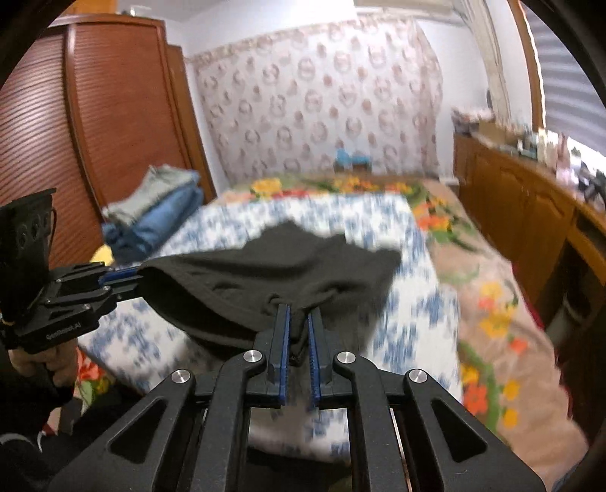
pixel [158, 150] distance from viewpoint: 1.07 metres
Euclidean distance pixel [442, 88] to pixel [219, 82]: 2.10 metres
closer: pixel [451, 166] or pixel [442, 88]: Pixel [442, 88]
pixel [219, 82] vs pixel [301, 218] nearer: Pixel [301, 218]
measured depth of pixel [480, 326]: 0.42 metres
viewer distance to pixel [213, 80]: 1.76 metres
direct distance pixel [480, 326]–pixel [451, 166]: 1.96 metres
